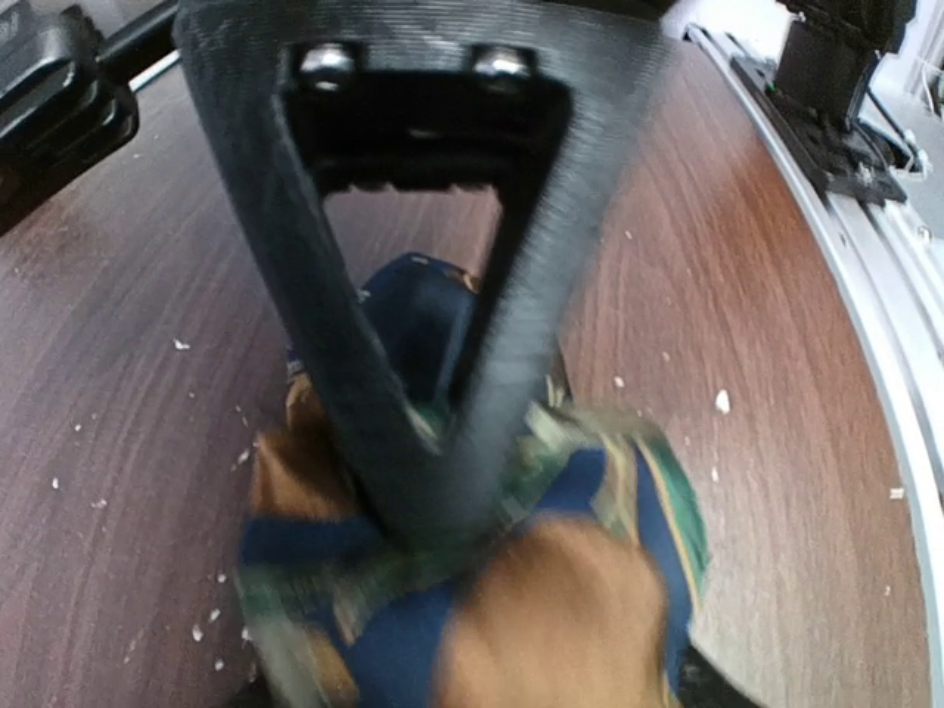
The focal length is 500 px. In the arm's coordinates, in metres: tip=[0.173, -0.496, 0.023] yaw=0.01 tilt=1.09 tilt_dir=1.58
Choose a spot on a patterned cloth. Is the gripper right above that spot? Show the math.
Patterned cloth: pixel (326, 640)
Where the gripper would land: (490, 633)
Gap right in the picture: about -0.023 m
Gap up in the picture: about -0.009 m
Picture right, in the arm's axes = (cos(yaw), sin(yaw)) = (cos(0.01), sin(0.01)) = (1.000, 0.010)
Picture up, in the arm's axes = (-sin(yaw), cos(yaw)) = (-0.010, 1.000)
Move = gap right * picture right + gap up * picture up = -0.023 * (1.000, 0.010) + (-0.009) * (-0.010, 1.000) = (-0.023, -0.009) m
New position = tip + move = (0.173, -0.496) + (-0.023, -0.009) = (0.150, -0.505) m
Length of the move = sqrt((-0.023)^2 + (-0.009)^2) = 0.025 m
Lined up (within 0.02 m)? 0.025 >= 0.02, so no
